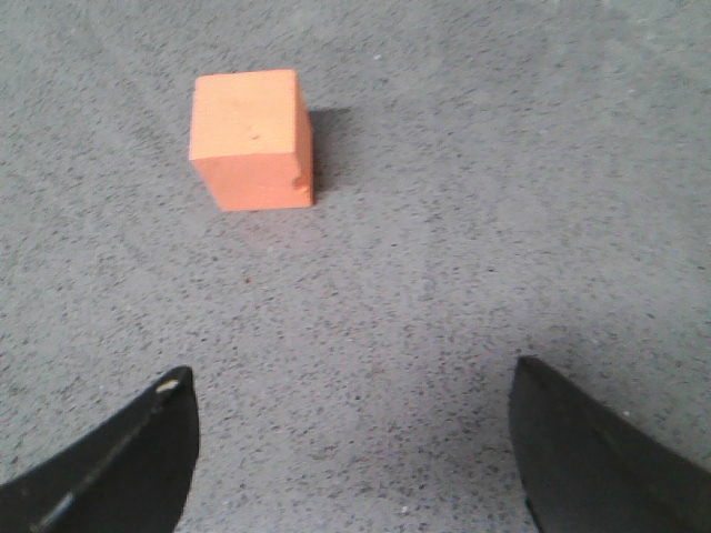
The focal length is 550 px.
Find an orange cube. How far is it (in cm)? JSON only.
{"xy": [250, 130], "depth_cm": 30.9}
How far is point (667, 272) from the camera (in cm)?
31.9
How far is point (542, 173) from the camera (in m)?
0.352
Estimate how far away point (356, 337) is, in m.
0.318
